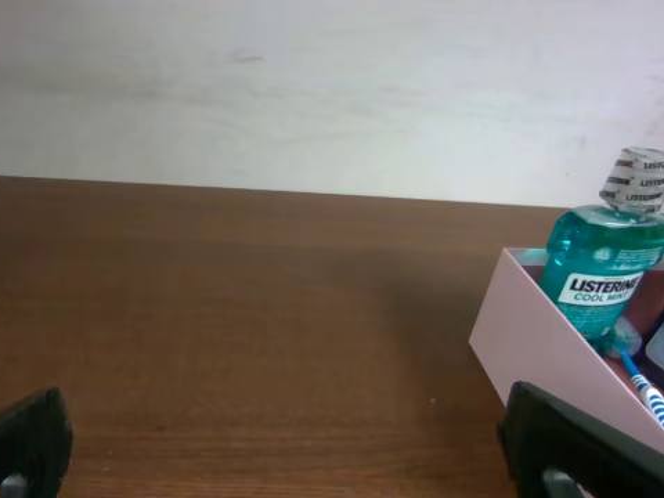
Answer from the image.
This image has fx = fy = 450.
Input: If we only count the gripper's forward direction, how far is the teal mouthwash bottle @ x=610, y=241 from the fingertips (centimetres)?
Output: 18.3 cm
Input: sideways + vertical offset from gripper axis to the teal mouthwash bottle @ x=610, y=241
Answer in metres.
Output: 0.201 m to the right, then 0.046 m down
